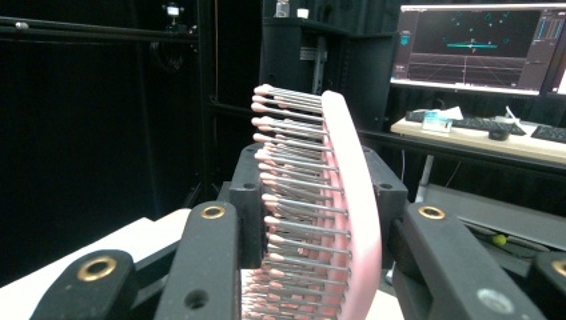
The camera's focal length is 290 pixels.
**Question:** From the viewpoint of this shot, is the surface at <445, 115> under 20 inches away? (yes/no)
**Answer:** no

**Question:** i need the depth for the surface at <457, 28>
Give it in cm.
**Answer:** It's 122.6 centimeters away.

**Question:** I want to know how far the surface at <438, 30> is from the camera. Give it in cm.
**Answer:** The depth is 125.6 centimeters.

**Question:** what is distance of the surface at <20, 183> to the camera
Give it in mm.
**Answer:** Around 961 millimeters.

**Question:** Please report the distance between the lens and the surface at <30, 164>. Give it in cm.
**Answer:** 97.0 centimeters.

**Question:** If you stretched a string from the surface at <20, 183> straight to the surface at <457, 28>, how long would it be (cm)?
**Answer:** About 175.9 centimeters, straight-line.

